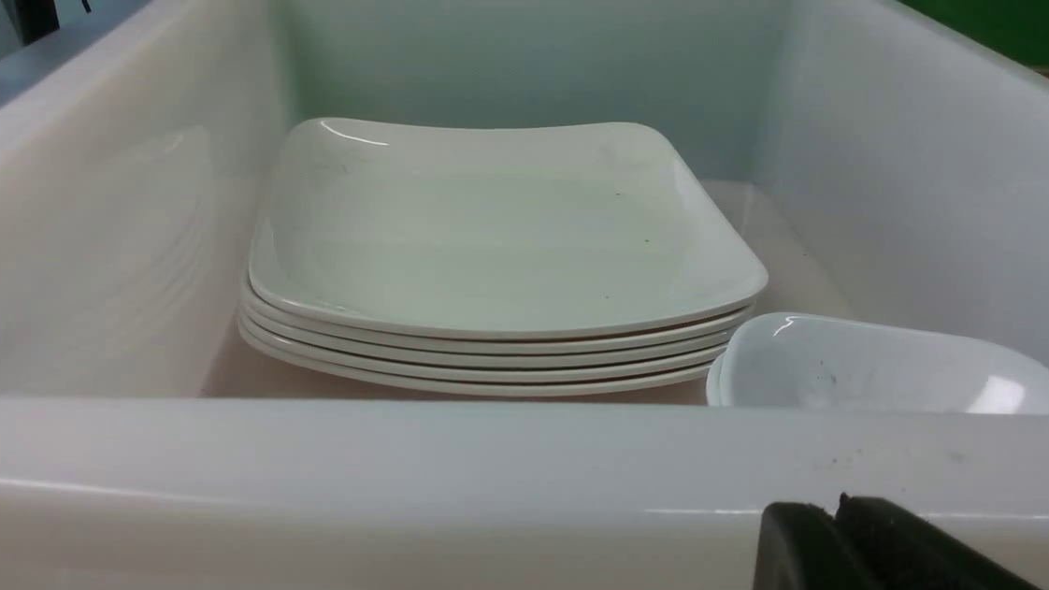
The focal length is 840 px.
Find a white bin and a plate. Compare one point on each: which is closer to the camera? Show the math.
White bin: pixel (357, 529), depth ≈ 14.2 cm
Plate: pixel (495, 235), depth ≈ 44.8 cm
Compare the depths: 14.2 < 44.8
Closer to the camera: white bin
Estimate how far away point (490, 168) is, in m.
0.52
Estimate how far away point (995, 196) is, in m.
0.36
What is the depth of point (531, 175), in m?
0.51
